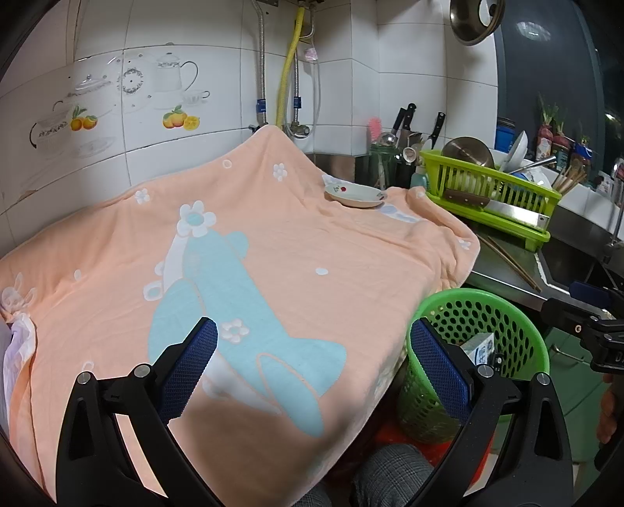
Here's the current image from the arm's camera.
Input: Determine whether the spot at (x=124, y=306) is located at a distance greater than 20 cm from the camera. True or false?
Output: true
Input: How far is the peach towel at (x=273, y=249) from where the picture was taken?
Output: approximately 44.6 cm
